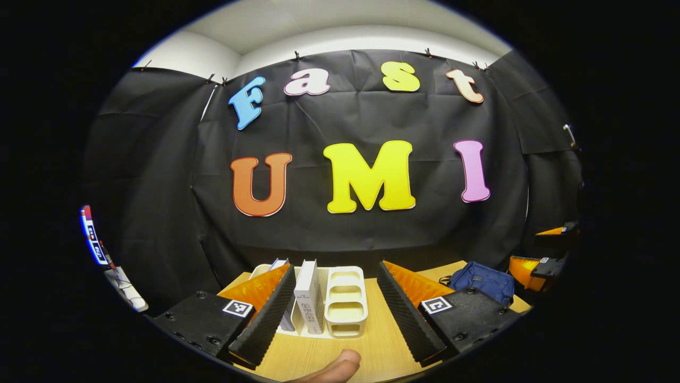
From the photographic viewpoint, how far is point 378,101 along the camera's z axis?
1.904ft

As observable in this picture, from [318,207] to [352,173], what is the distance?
7.25 inches

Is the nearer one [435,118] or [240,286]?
[240,286]

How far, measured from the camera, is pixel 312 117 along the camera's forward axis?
596 millimetres

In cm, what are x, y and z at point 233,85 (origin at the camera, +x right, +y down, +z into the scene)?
(-59.6, -69.0, 60.5)

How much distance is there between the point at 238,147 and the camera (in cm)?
60.5

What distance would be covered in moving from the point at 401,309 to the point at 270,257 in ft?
2.143

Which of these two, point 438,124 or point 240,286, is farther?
point 438,124

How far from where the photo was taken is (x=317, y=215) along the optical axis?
597mm

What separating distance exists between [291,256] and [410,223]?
0.481 m

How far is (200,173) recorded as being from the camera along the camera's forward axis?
601 millimetres

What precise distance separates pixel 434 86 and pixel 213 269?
4.930 feet

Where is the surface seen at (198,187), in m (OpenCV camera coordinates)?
(-0.685, -0.035, 0.601)

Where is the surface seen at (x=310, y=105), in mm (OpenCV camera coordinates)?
(-118, -413, 596)

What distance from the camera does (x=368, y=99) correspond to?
1.914 feet

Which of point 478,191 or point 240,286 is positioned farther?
point 478,191

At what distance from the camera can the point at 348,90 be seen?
0.589 meters

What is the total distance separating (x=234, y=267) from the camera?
2.000 ft

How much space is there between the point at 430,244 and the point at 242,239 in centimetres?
78.0

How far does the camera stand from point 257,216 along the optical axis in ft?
1.973

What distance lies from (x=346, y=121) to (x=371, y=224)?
17.79 inches
